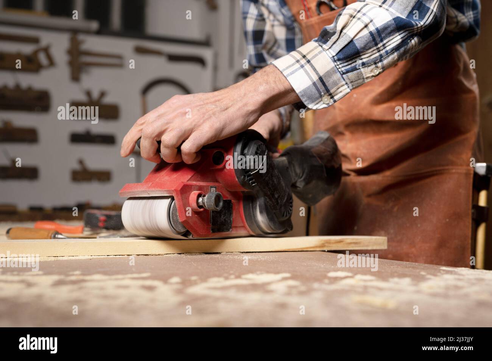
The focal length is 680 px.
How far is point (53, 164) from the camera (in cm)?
256.4
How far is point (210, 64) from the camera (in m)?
2.888
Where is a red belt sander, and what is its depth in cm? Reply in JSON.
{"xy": [231, 188], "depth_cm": 101.6}
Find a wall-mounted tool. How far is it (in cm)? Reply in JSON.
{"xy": [170, 55], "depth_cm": 282.1}
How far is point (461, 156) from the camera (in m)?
1.171
